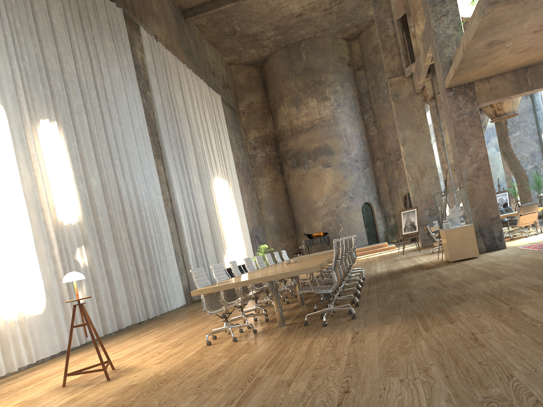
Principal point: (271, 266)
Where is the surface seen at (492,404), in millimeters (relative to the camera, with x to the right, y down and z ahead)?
(1158, 722, 2444)

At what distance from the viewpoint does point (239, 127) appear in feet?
81.8

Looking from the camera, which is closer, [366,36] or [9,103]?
[9,103]

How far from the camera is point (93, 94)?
35.7ft

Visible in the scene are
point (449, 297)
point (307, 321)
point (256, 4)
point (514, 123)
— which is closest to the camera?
point (449, 297)

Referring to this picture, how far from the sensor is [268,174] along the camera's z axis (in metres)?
26.0

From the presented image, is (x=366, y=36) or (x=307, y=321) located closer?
(x=307, y=321)

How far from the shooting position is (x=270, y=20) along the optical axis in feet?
70.8

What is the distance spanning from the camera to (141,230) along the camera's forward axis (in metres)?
11.9

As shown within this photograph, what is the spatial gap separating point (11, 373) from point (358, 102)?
75.2 feet

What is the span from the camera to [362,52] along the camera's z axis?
25.4 m

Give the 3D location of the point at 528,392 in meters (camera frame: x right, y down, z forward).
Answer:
(1.37, 0.67, 2.49)

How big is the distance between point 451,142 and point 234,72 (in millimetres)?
17512

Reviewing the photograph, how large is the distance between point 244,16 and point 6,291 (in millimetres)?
17970

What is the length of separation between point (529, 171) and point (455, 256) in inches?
337

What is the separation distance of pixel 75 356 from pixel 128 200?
192 inches

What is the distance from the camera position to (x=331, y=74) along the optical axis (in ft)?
80.4

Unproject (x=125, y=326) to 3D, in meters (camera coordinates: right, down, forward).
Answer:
(-3.21, 1.32, 10.28)

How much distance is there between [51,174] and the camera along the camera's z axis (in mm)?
8807

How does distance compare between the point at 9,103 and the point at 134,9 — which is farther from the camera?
the point at 134,9

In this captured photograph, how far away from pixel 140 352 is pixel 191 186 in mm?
9798

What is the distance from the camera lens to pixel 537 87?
10.2 m

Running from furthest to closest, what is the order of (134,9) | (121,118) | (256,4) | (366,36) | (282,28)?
(366,36)
(282,28)
(256,4)
(134,9)
(121,118)
